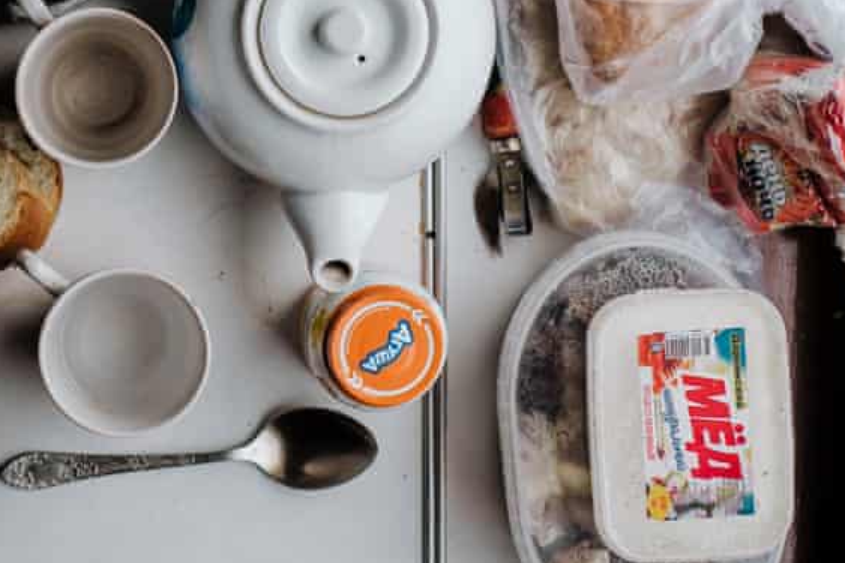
Estimate the camera's range to the plastic bag of bread @ (527, 14). Reply in plain English.
Roughly 995 mm from the viewpoint.

Estimate the container lid @ (691, 425)'s real width, not how big it looks in the image. Reply in plain English.
Around 103 mm across.

Now find how far the container lid @ (691, 425) is from the metal spoon @ (266, 449). Reply in plain English.
218 mm

What is the depth value of the plastic food container @ (566, 460)? Reply in plain English.
It's about 1002 mm away.

